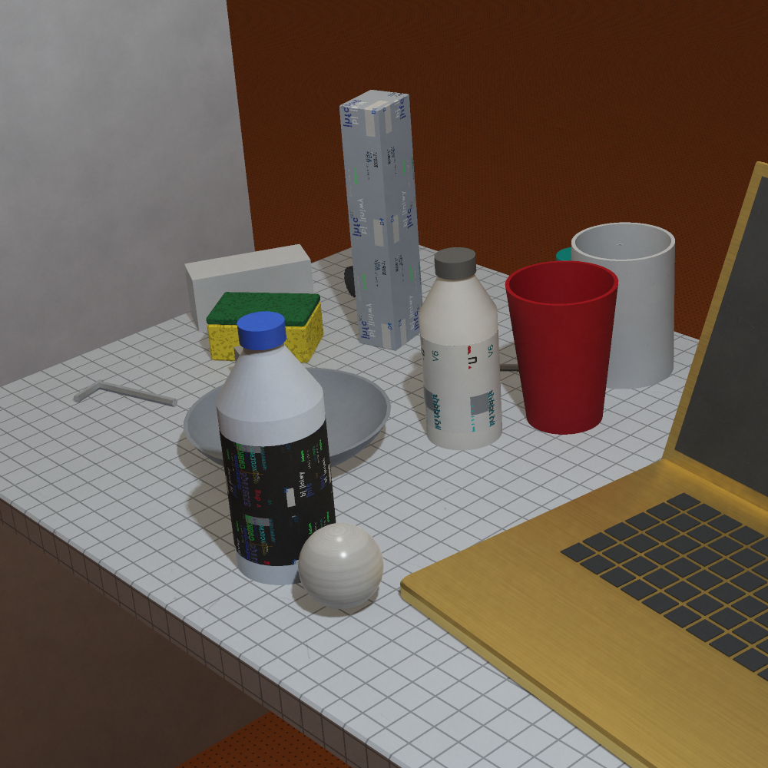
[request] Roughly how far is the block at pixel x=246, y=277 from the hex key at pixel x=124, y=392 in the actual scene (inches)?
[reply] 7 inches
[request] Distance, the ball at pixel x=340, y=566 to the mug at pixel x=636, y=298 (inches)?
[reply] 15 inches
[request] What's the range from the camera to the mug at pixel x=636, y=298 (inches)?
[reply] 49 inches
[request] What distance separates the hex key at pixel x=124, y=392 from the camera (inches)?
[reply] 52 inches
